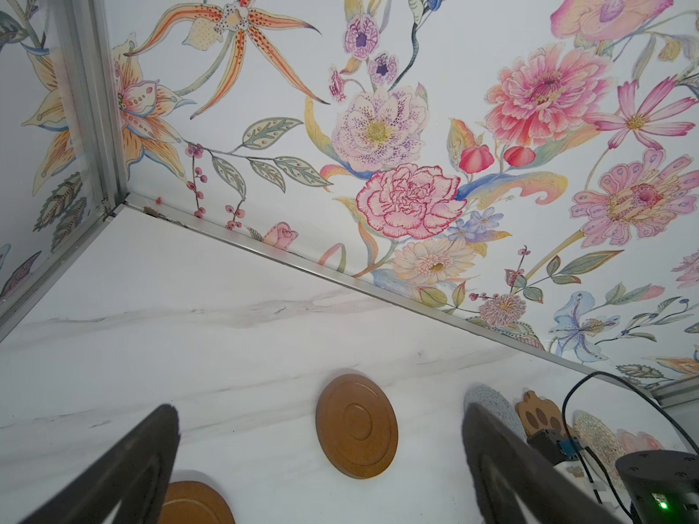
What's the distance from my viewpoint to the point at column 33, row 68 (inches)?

10.6 inches

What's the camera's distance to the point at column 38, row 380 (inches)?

10.3 inches

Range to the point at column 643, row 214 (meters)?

0.465 meters

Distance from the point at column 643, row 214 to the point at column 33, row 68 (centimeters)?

78.1 centimeters

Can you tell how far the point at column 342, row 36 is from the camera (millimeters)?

318 millimeters

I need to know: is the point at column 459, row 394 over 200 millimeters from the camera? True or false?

true

